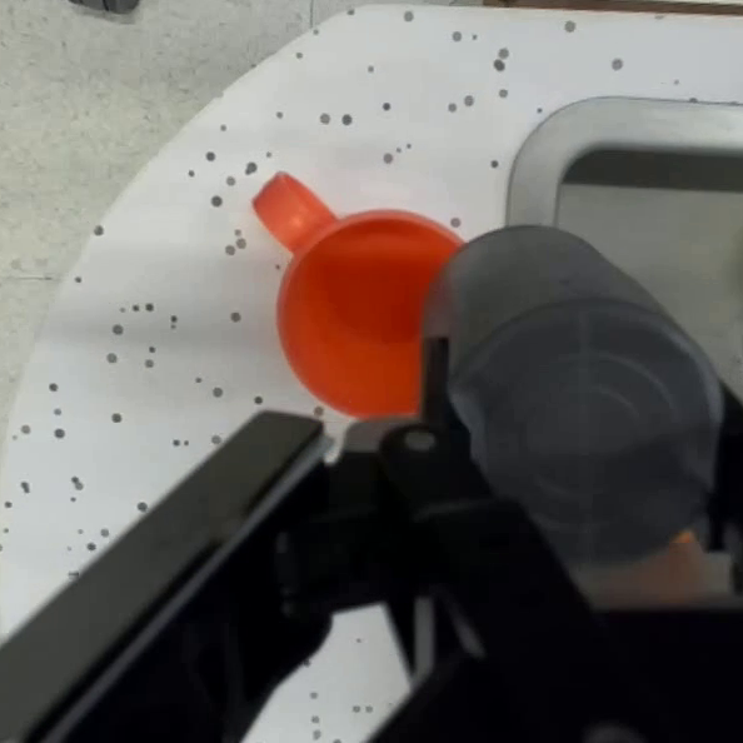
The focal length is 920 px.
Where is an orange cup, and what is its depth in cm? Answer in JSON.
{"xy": [373, 257], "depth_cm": 23.6}
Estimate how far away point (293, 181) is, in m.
0.266
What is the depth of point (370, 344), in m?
0.242
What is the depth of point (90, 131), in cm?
82.8
